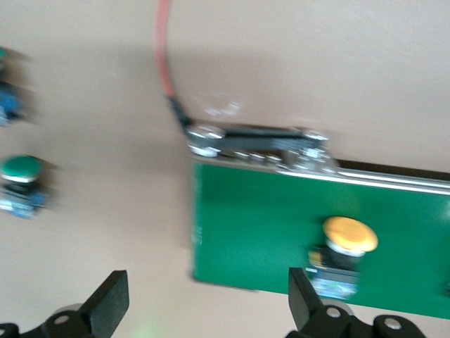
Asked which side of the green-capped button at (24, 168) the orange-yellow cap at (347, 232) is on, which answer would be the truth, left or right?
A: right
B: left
A
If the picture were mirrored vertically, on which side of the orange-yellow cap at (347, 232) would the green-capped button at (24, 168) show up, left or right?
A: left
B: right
A
